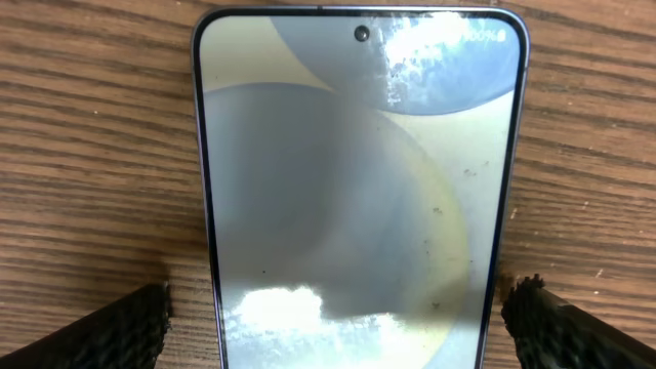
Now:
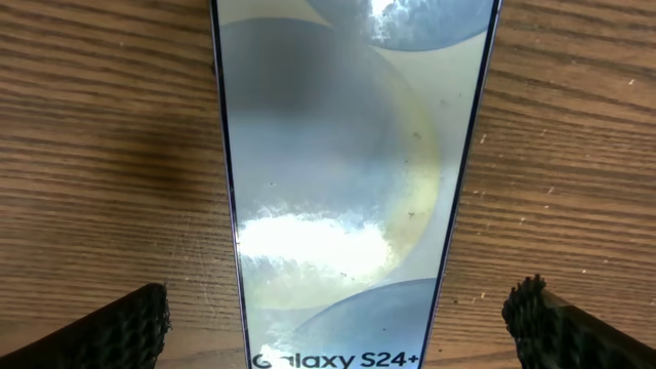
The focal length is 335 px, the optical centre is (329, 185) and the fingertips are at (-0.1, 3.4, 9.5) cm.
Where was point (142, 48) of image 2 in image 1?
[119, 116]
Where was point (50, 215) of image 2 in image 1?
out of view
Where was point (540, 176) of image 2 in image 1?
[585, 256]
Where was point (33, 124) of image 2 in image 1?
out of view
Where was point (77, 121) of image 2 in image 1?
[37, 197]
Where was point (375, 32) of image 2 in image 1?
[383, 95]
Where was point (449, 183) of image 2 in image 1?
[480, 272]
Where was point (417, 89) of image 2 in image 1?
[436, 158]
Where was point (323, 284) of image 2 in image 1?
out of view
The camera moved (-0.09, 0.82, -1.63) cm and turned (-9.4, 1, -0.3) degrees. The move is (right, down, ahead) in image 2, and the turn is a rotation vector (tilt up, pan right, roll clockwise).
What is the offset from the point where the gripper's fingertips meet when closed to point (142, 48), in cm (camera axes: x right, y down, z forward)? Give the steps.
In image 1: (119, 116)
Lens distortion: small
Corrected for the turn = (119, 116) rotated by (9.4, -1, 0.3) degrees = (100, 54)
Parallax in x = 100 - 142 = -42 px
Pixels from centre = 100 - 329 = -229 px
Depth = (focal length · move right - pixels from centre · move ahead) / parallax = (335 · (-0.09) - (-229) · (-1.63)) / (-42) = (-30.15 - 373.27) / (-42) = -403.42 / (-42) = 9.6 cm
Right of the camera = (x - centre x) · depth / focal length = (142 - 329) · 9.6 / 335 = -5.4 cm
Down from the camera = (y - centre y) · depth / focal length = (48 - 185) · 9.6 / 335 = -3.9 cm
Offset = (right, down, depth) - fingertips = (-5.4, -3.9, 9.6) - (-0.1, 3.4, 9.5) = (-5.3, -7.3, 0.1) cm
If I closed now, would that point be between the fingertips? no
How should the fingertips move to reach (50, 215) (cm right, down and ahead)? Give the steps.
In image 1: out of view, so can't triangulate
Depth by eye ≈ 11.4 cm
Right of the camera = (x - centre x) · depth / focal length = (50 - 329) · 11.4 / 335 = -9.5 cm
Down from the camera = (y - centre y) · depth / focal length = (215 - 185) · 11.4 / 335 = 1.0 cm
Offset = (right, down, depth) - fingertips = (-9.5, 1.0, 11.4) - (-0.1, 3.4, 9.5) = (-9.4, -2.4, 1.9) cm
If I closed now, would that point be between the fingertips? no
